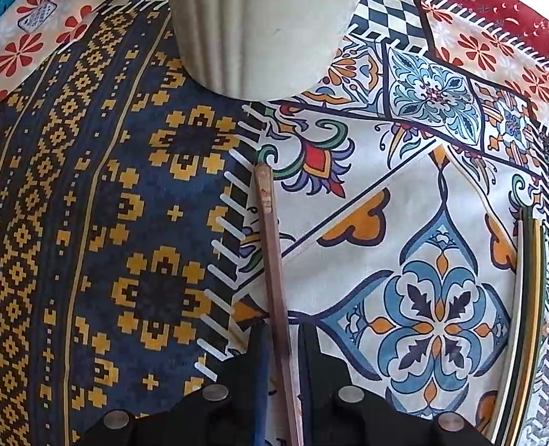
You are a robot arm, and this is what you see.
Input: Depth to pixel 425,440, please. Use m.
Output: 0.056 metres.
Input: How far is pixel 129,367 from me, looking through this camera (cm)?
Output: 11.4 centimetres.
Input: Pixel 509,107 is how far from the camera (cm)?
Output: 18.0 centimetres.
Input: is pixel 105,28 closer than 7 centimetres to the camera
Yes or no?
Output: No.
